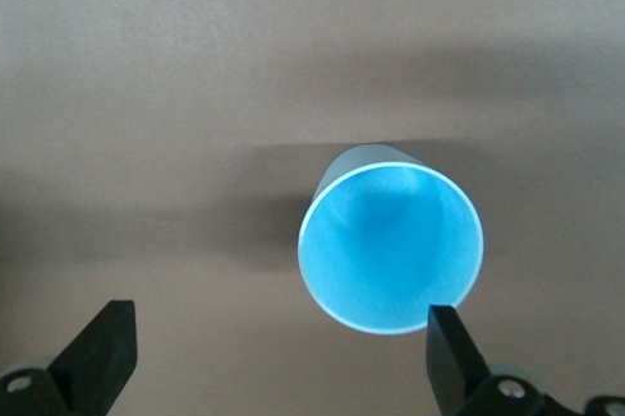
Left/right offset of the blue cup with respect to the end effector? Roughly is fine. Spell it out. Right five centimetres.
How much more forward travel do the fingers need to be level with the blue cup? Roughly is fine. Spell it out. Twelve centimetres.
